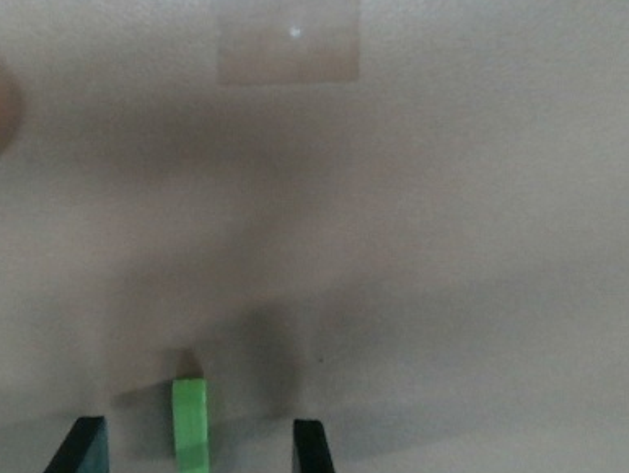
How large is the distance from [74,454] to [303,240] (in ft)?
0.228

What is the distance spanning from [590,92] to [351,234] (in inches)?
2.35

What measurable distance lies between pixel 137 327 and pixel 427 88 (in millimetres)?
86

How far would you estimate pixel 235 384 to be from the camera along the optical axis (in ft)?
0.516

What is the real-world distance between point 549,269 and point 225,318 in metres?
0.078

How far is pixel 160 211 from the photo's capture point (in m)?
0.140

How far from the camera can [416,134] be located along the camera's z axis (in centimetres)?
14.0

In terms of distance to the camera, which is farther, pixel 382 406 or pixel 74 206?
pixel 382 406

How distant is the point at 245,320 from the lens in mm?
151

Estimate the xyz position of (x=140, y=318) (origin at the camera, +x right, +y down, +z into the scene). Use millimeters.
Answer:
(-42, 20, 148)

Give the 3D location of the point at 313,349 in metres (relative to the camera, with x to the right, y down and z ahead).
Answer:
(-0.001, 0.028, 0.156)

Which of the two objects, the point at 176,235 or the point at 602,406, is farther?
the point at 602,406

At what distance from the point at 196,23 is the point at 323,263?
60 millimetres

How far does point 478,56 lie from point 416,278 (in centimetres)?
5.2

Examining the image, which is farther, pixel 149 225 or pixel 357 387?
pixel 357 387

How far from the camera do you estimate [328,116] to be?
0.137 meters

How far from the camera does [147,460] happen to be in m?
0.163

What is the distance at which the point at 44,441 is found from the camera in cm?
15.7

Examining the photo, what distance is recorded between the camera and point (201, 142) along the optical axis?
13.5 cm

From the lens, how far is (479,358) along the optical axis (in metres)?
0.162

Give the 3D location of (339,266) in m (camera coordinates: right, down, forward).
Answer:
(0.006, 0.007, 0.149)
